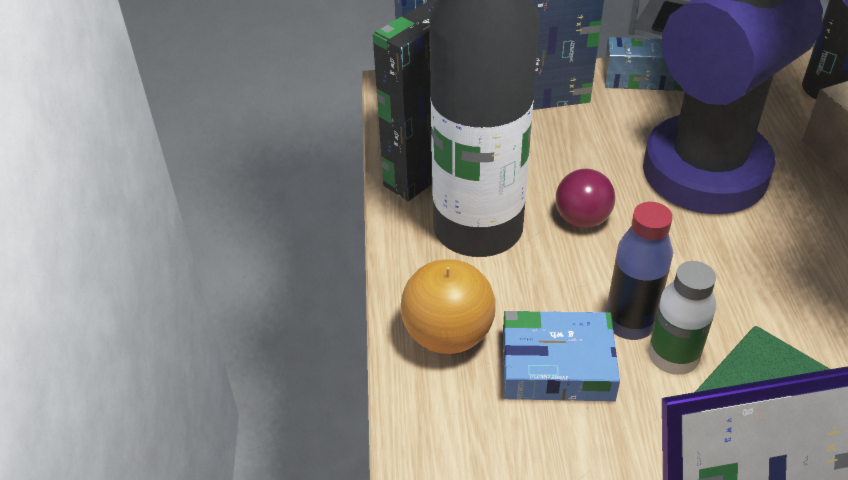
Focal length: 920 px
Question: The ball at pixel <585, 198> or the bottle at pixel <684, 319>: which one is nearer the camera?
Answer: The bottle

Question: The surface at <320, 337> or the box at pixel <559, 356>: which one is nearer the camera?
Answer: The box at pixel <559, 356>

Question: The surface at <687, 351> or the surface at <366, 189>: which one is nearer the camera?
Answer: The surface at <687, 351>

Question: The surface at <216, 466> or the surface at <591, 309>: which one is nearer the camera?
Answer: The surface at <591, 309>

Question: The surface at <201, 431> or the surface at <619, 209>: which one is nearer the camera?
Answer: The surface at <619, 209>

